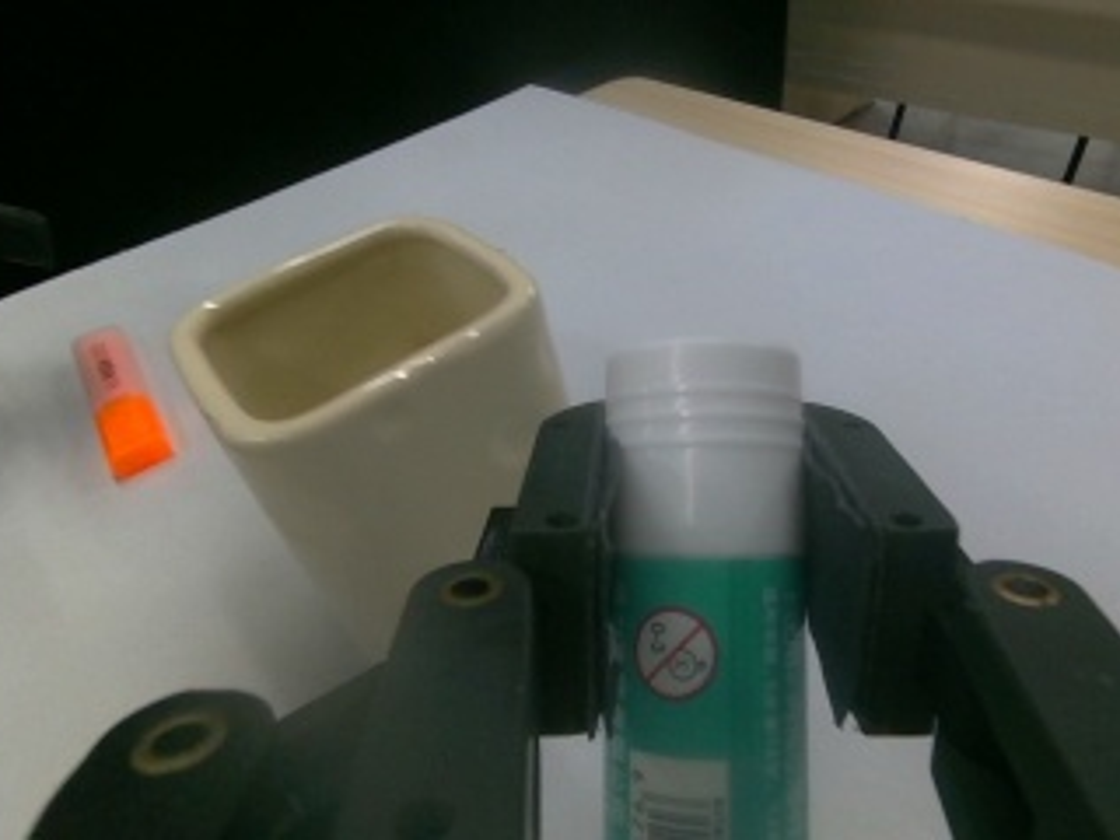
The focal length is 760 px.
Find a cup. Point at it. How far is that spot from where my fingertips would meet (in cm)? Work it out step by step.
Where the fingertips would meet: pixel (692, 463), depth ≈ 11.2 cm
Cup: pixel (316, 411), depth ≈ 15.9 cm
Ahead = object depth − fingertip depth = 15.9 − 11.2 = 4.7 cm
Right of the fingertips ≈ -7.5 cm
Down from the fingertips ≈ -0.8 cm
Straight-line distance = √(ahead² + right² + down²) = √(4.7² + (-7.5)² + (-0.8)²) = 8.9 cm
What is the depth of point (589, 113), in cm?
56.4
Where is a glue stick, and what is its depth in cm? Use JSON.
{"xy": [708, 761], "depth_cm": 8.1}
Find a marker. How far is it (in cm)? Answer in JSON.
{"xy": [124, 411], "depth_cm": 33.6}
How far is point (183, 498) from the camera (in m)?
0.308
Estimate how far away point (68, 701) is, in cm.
24.4
